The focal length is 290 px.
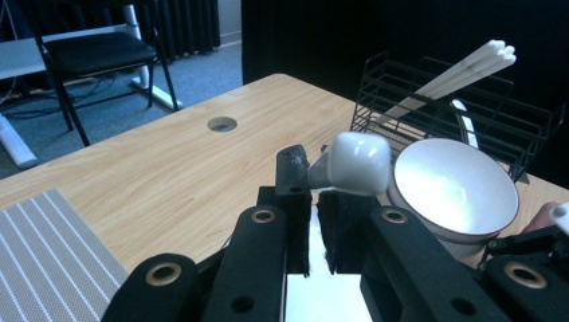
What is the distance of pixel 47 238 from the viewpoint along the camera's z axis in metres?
0.299

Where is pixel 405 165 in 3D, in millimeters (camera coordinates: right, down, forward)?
(126, 4, 298)

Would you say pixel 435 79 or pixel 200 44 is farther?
pixel 200 44

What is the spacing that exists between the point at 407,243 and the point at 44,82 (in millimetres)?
2189

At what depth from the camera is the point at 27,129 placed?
1423 millimetres

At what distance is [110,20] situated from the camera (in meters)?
1.759

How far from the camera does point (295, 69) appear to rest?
5.420 ft

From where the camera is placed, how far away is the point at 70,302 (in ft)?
0.827

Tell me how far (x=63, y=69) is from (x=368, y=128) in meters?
1.148

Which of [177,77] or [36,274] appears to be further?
[177,77]

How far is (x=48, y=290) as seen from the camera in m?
0.259

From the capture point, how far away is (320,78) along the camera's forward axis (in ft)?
5.200

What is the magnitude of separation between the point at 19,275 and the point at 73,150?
1.295m

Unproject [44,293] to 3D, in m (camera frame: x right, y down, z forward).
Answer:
(-0.212, 0.117, 0.256)

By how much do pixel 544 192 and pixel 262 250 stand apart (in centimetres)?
52.9

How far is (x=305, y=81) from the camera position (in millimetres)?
1661

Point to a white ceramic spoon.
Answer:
(352, 164)

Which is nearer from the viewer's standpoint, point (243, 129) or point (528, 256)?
point (528, 256)
